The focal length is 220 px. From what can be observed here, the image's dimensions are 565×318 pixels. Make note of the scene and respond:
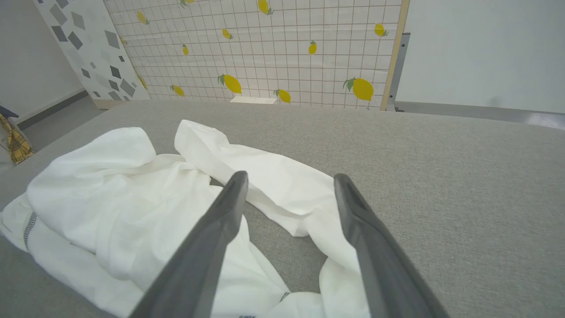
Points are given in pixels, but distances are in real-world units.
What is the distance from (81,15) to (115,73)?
0.958 ft

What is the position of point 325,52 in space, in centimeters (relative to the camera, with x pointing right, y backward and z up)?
(16.3, -81.4, 39.8)

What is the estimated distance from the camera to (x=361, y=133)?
1.130 feet

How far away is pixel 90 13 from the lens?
0.989 metres

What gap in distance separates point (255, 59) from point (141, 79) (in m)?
0.708

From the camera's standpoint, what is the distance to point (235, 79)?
100.2cm

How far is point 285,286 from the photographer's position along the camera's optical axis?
185 mm

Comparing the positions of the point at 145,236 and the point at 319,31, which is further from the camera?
the point at 319,31

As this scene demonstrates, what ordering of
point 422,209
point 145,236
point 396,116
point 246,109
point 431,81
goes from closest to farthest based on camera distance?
1. point 145,236
2. point 422,209
3. point 396,116
4. point 246,109
5. point 431,81

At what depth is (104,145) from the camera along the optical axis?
22.0 cm

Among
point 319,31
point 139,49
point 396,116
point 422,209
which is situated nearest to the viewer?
point 422,209

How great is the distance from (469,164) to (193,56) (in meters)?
1.077

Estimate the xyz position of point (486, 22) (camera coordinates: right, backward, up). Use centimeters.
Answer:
(70.5, -71.3, 47.2)

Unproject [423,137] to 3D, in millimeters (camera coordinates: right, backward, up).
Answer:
(212, -326, 32)

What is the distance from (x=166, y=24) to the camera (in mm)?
926

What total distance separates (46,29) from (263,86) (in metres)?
1.657

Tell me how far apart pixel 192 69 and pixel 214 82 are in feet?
0.392

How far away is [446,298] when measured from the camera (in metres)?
0.164

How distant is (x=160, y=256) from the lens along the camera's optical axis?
0.162m

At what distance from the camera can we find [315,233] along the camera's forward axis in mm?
198

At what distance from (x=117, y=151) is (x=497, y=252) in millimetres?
380

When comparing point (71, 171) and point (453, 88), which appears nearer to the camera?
point (71, 171)
